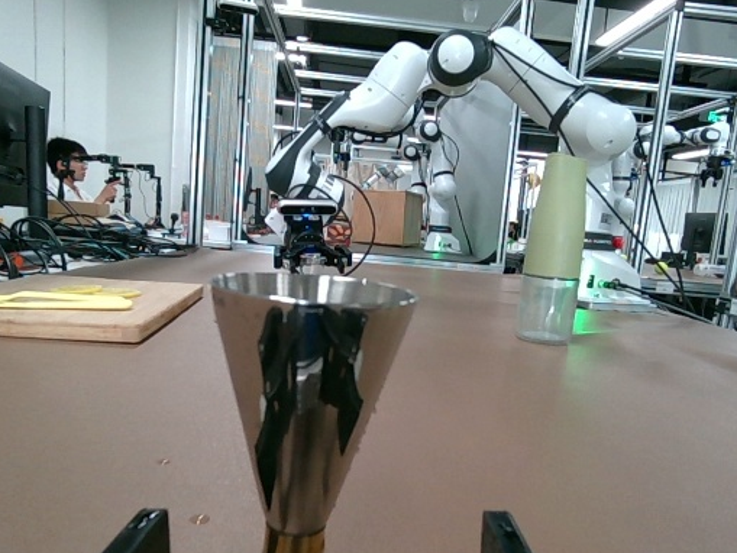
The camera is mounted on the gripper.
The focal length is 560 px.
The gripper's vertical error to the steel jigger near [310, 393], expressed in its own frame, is 5.1 cm up.
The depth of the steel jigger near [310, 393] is 10.8 cm.
